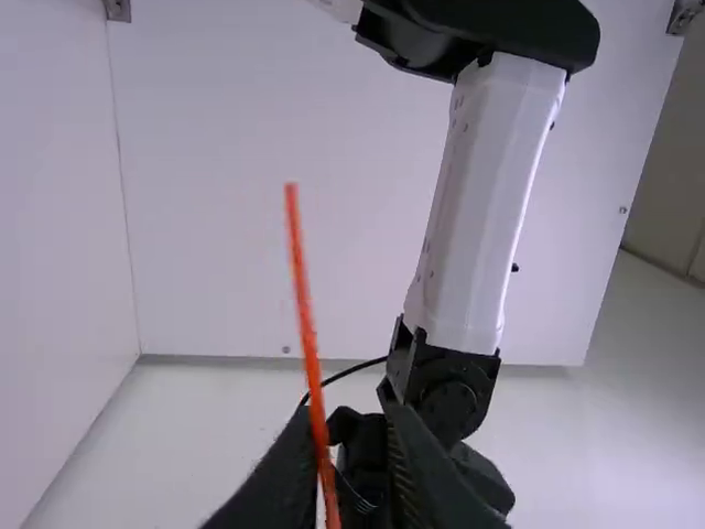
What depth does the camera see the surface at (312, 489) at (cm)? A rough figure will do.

8 cm

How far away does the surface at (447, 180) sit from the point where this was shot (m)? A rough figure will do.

0.28 m

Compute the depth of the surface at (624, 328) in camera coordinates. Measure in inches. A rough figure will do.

49 in

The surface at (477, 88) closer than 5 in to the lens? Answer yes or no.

No

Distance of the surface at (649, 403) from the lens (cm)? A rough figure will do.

94 cm

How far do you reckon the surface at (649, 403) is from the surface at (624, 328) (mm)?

369 mm

